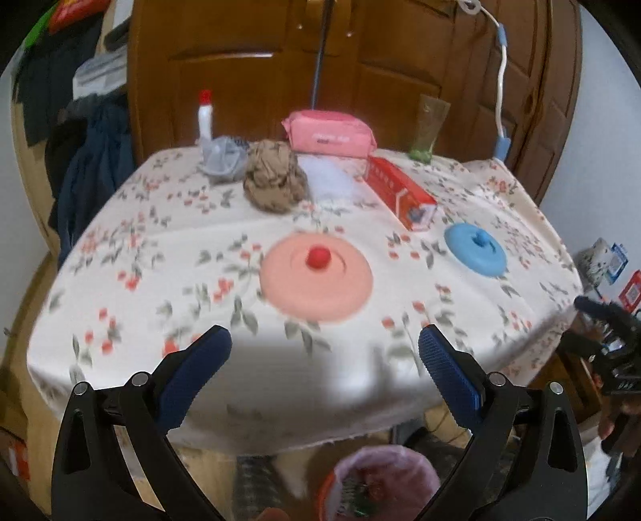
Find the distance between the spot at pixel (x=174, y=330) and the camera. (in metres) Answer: 0.154
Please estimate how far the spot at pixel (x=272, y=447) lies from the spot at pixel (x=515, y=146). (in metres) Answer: 1.029
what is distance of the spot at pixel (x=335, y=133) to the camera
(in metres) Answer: 0.410
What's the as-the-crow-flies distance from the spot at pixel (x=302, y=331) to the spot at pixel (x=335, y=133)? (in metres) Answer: 0.375
